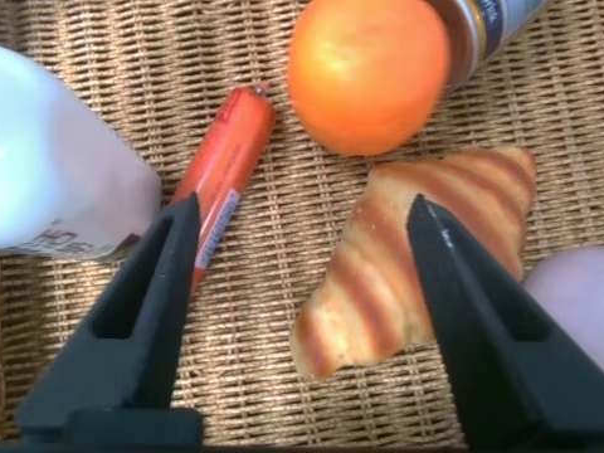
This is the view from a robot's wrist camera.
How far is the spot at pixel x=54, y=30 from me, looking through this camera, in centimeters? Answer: 22.5
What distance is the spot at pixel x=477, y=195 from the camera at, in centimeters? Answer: 18.2
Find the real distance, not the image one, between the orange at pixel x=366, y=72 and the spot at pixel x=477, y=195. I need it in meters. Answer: 0.072
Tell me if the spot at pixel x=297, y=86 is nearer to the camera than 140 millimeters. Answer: no
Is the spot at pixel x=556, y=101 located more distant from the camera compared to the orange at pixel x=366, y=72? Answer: yes
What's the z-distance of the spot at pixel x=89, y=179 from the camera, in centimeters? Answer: 12.3
